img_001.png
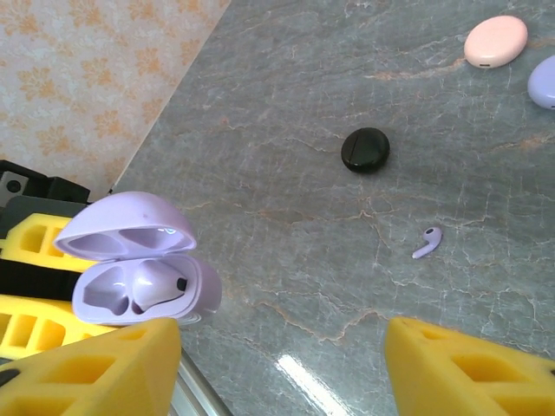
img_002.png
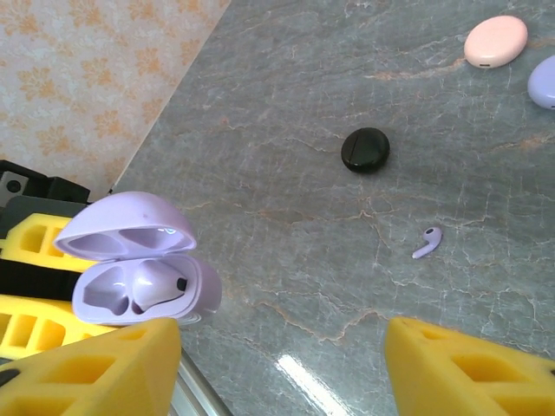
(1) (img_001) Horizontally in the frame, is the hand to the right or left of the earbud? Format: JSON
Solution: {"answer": "left"}
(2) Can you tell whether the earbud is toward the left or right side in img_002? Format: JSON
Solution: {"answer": "right"}
